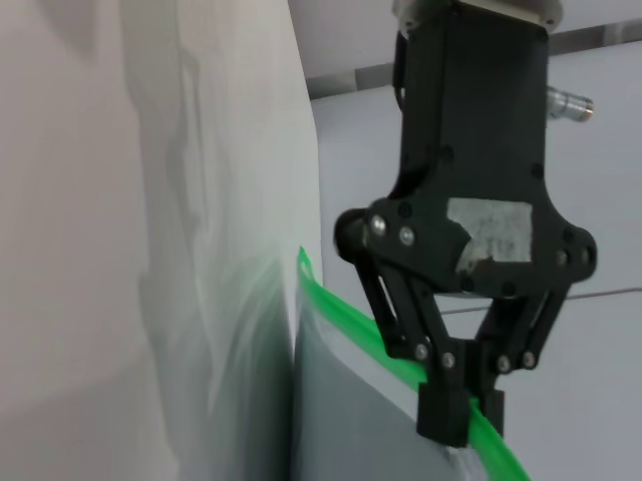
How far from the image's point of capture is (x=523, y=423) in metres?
0.609

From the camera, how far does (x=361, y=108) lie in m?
0.857

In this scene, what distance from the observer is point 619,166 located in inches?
29.46

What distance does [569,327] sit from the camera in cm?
64.9
